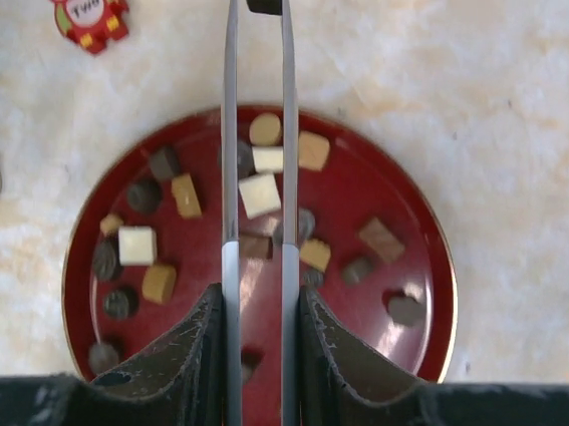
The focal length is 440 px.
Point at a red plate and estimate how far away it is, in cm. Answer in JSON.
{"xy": [360, 187], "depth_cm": 33.6}
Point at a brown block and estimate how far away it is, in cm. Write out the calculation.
Pixel: (375, 235)
Endpoints: (365, 225), (398, 257)
Span in pixels = √((398 − 365)² + (257 − 225)²) = 46 px
Actual span ≈ 3.4 cm
Depth = focal length × actual span ÷ span in pixels = 440 × 3.4 ÷ 46 = 32.5 cm
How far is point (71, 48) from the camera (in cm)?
35.6
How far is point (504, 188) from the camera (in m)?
0.328
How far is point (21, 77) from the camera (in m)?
0.362
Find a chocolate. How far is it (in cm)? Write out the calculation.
Pixel: (145, 191)
Endpoints: (126, 196), (162, 196)
Span in pixels = 162 − 126 = 36 px
Actual span ≈ 2.7 cm
Depth = focal length × actual span ÷ span in pixels = 440 × 2.7 ÷ 36 = 33.0 cm
